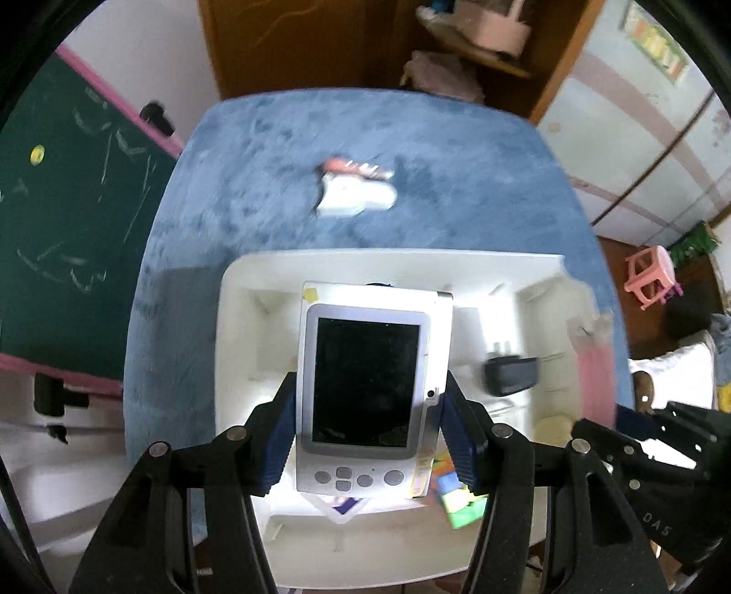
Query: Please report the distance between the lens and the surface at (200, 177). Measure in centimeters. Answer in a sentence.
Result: From where the picture was taken, the surface at (200, 177) is about 31.0 cm away.
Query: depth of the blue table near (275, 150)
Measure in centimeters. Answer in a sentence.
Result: The z-distance from the camera to the blue table near (275, 150) is 33.1 cm.
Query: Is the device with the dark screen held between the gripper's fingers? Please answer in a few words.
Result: Yes, it is held.
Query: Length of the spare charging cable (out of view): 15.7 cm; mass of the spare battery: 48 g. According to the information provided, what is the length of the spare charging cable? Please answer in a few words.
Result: 15.7 cm
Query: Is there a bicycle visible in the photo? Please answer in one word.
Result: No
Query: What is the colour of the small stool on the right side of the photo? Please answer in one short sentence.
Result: The small stool is pink.
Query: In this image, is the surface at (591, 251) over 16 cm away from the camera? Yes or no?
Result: Yes.
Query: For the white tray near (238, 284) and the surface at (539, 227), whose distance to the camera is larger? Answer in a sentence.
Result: Between the white tray near (238, 284) and the surface at (539, 227), the object deeper in the scene is the surface at (539, 227).
